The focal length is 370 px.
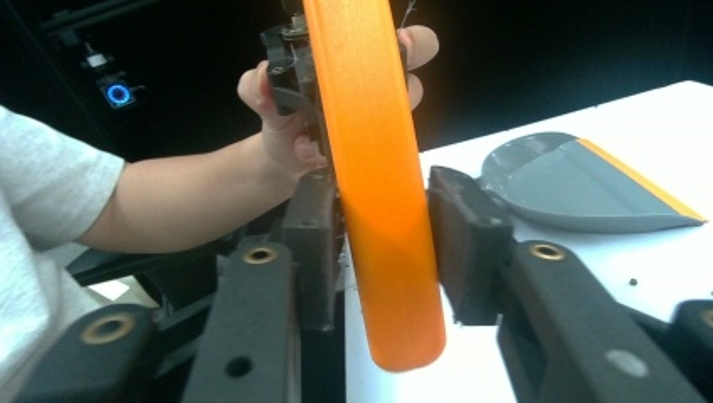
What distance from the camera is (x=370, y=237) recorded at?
9.2cm

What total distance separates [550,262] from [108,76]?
128.3 cm

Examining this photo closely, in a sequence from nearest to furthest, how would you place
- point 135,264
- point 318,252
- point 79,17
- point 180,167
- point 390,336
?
point 318,252 < point 390,336 < point 180,167 < point 135,264 < point 79,17

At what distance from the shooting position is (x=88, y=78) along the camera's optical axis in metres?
1.031

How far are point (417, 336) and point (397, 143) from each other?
0.164ft

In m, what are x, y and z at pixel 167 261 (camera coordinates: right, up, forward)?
(-0.229, -0.073, 0.443)

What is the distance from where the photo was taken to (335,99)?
86mm

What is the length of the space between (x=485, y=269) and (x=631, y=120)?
50.4cm

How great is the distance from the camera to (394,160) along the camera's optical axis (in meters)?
0.088

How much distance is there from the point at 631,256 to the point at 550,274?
29.2cm

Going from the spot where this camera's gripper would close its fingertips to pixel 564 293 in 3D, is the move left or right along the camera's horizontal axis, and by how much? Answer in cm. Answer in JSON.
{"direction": "right", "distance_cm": 2.5}

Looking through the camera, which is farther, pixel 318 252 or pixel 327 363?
pixel 327 363

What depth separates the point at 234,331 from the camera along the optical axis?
0.175 ft

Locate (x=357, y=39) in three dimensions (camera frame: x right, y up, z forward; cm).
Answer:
(0.0, 3.6, 8.2)

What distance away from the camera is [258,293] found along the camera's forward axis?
0.061 meters

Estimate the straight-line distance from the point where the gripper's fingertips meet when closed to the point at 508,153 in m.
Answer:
0.353

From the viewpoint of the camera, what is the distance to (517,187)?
1.306 ft

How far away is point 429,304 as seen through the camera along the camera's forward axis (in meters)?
0.094

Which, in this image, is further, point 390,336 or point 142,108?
point 142,108

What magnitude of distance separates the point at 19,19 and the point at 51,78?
13.9cm

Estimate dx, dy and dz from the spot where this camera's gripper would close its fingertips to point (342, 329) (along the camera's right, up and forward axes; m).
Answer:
(-0.020, -0.102, 0.196)

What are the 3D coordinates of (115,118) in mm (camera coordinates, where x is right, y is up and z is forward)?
(-725, 250, 1093)

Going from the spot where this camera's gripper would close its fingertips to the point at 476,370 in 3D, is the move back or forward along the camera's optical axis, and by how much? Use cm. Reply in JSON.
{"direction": "forward", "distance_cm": 13.5}

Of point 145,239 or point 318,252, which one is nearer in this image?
point 318,252

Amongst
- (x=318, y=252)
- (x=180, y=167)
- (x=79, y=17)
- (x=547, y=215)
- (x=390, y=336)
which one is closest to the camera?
(x=318, y=252)

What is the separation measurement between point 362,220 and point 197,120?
1.174m

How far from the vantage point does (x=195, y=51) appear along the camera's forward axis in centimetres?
102.4
